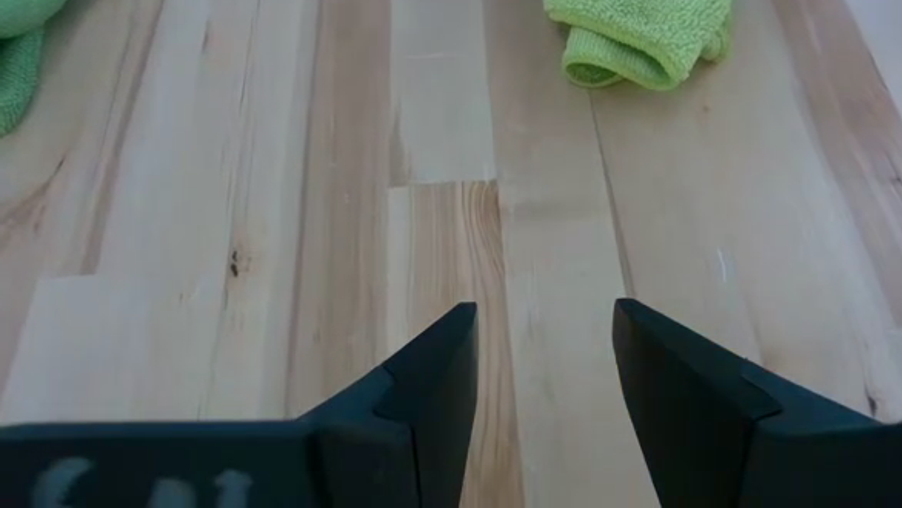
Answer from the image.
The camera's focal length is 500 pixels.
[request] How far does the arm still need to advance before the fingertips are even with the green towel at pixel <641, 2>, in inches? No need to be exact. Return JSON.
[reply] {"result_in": 5}
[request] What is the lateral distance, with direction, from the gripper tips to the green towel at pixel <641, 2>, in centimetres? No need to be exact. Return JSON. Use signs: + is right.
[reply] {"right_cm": 5}
